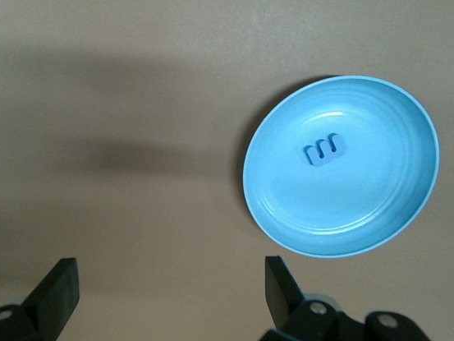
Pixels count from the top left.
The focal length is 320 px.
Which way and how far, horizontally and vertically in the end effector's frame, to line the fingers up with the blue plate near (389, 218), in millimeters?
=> right by 226 mm / down by 41 mm
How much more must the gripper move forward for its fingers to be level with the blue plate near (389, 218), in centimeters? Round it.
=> 17 cm
